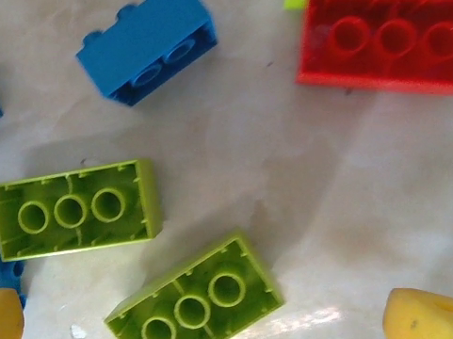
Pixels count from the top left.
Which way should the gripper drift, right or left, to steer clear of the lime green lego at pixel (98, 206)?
right
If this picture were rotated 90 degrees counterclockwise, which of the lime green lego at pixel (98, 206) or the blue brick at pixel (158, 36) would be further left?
the blue brick
